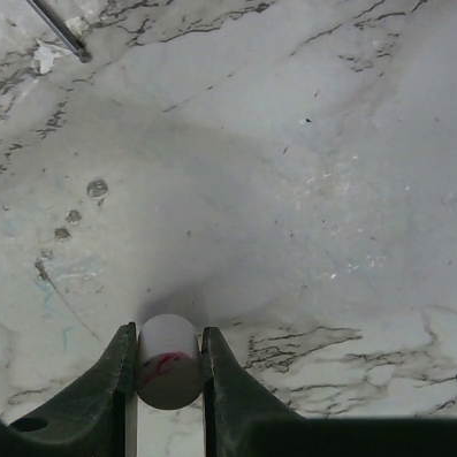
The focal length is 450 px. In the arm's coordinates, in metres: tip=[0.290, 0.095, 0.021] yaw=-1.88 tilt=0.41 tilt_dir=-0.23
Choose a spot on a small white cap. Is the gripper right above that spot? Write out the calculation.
Small white cap: pixel (168, 363)
Going straight down, the gripper lands at: (178, 338)
Gap right in the picture ≈ -0.001 m
Gap up in the picture ≈ 0.008 m, ignoring height (the point only appears below the landing spot because of the viewpoint)
Picture right, in the arm's axes = (cos(yaw), sin(yaw)) = (cos(-1.88), sin(-1.88)) = (-0.304, -0.953)
Picture up, in the arm's axes = (-sin(yaw), cos(yaw)) = (0.953, -0.304)
Move = gap right × picture right + gap up × picture up = -0.001 × (-0.304, -0.953) + 0.008 × (0.953, -0.304) = (0.008, -0.001) m
Target = tip + move = (0.290, 0.095) + (0.008, -0.001) = (0.298, 0.094) m
Length of the move = √(0.008² + (-0.001)²) = 0.008 m
Lined up (within 0.02 m)? 0.008 < 0.02, so yes
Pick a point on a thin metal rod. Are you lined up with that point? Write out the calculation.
Thin metal rod: pixel (63, 31)
Going straight down, the gripper lands at: (178, 338)
Gap right in the picture ≈ -0.028 m
Gap up in the picture ≈ 0.091 m
Picture right, in the arm's axes = (cos(yaw), sin(yaw)) = (cos(-1.88), sin(-1.88)) = (-0.304, -0.953)
Picture up, in the arm's axes = (-sin(yaw), cos(yaw)) = (0.953, -0.304)
Move = gap right × picture right + gap up × picture up = -0.028 × (-0.304, -0.953) + 0.091 × (0.953, -0.304) = (0.095, -0.001) m
Target = tip + move = (0.290, 0.095) + (0.095, -0.001) = (0.385, 0.094) m
Length of the move = √(0.095² + (-0.001)²) = 0.095 m
Lined up (within 0.02 m)? 0.095 ≥ 0.02, so no
